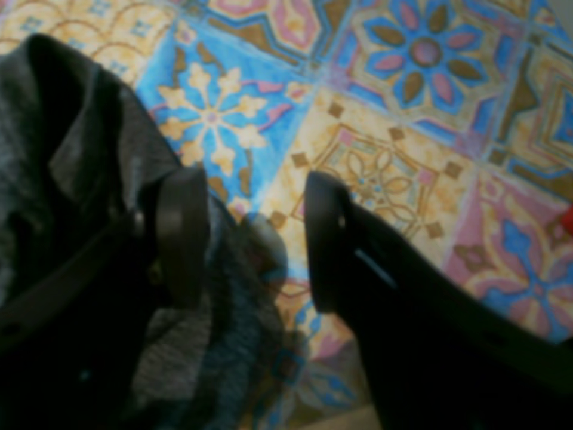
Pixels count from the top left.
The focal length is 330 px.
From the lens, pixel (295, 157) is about seventeen centimetres away.
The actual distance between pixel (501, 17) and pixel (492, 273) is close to fifteen centimetres.
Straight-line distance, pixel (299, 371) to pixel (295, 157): ten centimetres.
